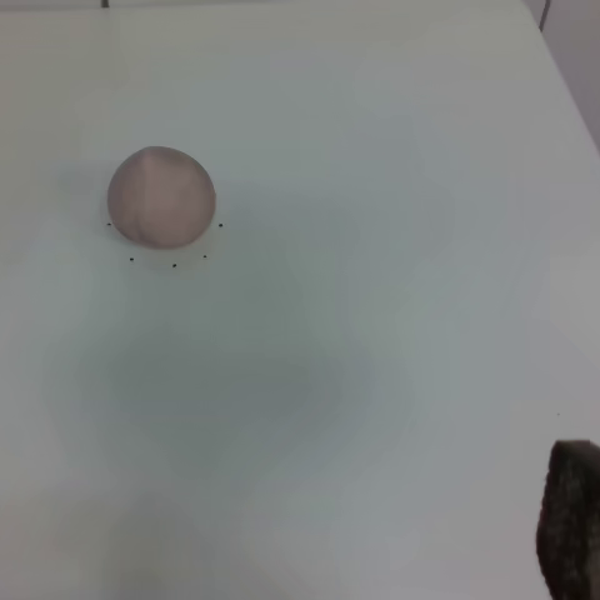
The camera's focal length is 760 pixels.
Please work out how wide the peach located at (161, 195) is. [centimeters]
About 6.6 centimetres, judging by the image.

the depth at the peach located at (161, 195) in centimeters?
Roughly 44.9 centimetres from the viewpoint.

